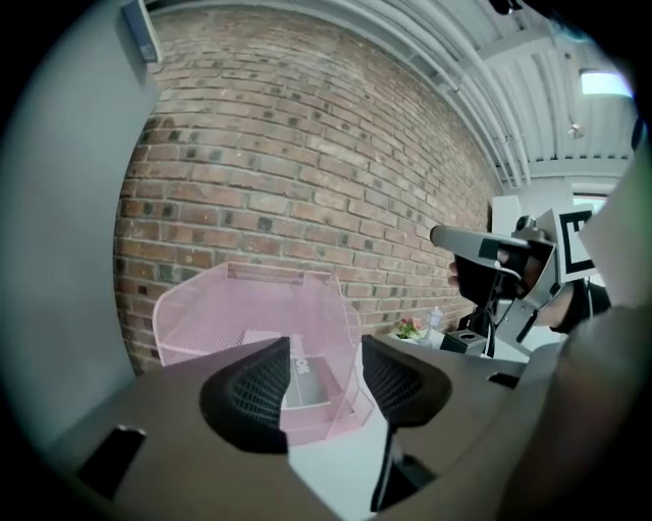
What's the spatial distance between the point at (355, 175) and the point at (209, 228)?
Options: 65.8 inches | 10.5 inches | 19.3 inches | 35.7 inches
19.3 inches

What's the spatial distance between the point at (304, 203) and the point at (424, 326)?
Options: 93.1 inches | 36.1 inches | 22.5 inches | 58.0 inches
36.1 inches

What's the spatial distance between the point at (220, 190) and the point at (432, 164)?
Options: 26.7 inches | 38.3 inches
38.3 inches

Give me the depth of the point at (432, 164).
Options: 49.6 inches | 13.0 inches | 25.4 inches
25.4 inches

